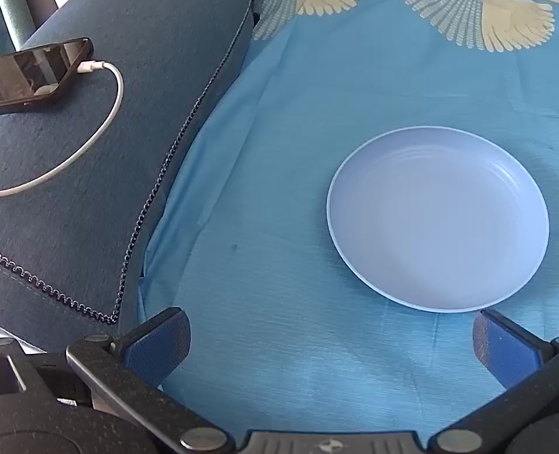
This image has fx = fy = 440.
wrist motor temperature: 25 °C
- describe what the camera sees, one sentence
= A pale blue plate lies on a blue cloth between the gripper's fingers, next to a dark padded surface with a phone plugged into a white cable.
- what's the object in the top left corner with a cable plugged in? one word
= Phone
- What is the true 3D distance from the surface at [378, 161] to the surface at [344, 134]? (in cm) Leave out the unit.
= 5.8
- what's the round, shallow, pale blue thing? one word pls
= Plate
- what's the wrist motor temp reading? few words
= 25 °C
